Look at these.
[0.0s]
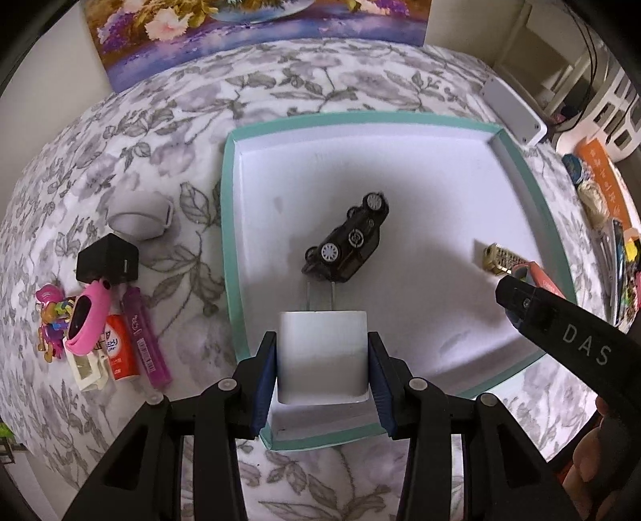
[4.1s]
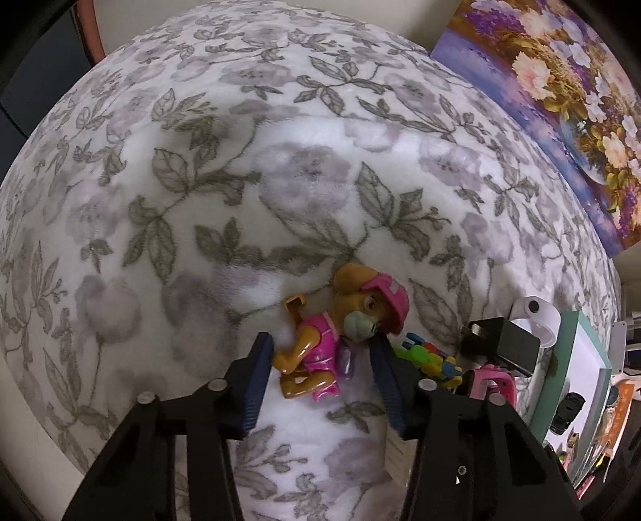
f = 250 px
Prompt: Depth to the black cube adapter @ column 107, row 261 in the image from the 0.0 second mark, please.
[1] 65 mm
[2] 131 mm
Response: [2] 131 mm

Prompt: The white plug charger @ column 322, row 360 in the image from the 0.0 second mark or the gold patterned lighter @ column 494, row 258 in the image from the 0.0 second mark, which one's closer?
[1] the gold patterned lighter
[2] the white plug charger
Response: [2] the white plug charger

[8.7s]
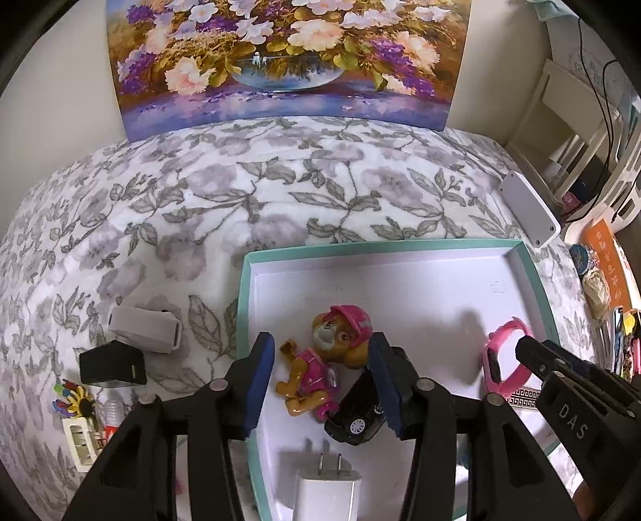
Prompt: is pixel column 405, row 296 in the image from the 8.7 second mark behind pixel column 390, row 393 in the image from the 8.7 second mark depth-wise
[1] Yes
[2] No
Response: [1] Yes

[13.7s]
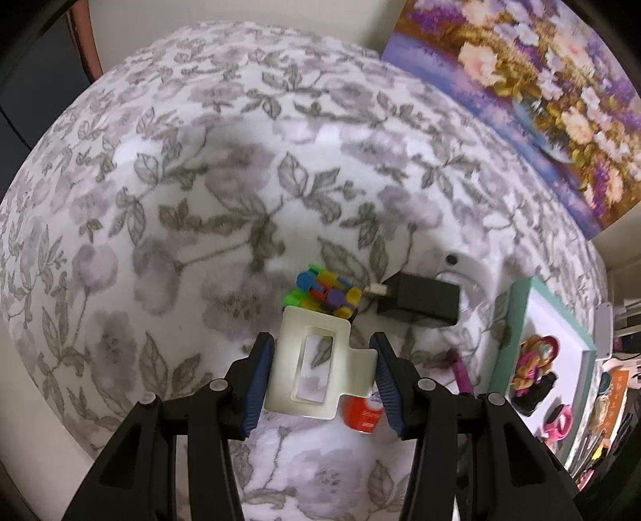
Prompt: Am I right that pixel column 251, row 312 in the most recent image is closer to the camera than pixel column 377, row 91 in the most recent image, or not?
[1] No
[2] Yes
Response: [2] Yes

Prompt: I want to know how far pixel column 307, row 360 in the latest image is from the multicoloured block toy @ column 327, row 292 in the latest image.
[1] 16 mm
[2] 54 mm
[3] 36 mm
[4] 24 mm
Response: [2] 54 mm

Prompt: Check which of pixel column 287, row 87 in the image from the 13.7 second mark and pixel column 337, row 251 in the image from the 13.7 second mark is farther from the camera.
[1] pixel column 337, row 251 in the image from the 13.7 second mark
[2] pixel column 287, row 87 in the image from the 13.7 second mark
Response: [2] pixel column 287, row 87 in the image from the 13.7 second mark

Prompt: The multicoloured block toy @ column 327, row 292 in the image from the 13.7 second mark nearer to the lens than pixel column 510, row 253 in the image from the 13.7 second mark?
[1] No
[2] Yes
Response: [2] Yes

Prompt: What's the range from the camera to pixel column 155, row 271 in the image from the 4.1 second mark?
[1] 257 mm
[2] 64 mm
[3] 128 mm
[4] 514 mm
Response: [3] 128 mm

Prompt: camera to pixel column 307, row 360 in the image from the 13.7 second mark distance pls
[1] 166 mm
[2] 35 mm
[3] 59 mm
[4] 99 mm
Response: [1] 166 mm

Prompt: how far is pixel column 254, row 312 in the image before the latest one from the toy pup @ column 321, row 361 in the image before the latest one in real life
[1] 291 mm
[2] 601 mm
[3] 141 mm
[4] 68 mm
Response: [4] 68 mm

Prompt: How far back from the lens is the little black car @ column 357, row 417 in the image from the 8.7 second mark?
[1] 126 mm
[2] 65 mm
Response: [1] 126 mm

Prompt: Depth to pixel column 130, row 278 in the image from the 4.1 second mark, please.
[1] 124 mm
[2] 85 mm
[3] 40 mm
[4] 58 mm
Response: [1] 124 mm

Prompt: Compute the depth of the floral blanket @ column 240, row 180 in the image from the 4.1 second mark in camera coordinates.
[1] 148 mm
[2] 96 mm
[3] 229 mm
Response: [1] 148 mm

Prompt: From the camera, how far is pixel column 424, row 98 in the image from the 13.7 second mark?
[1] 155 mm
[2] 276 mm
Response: [2] 276 mm

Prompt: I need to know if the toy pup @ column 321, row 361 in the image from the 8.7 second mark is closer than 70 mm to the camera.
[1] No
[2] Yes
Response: [1] No

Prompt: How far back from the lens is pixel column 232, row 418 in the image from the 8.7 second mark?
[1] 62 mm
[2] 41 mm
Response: [1] 62 mm

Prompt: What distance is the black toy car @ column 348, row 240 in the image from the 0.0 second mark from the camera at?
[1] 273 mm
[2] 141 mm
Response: [2] 141 mm

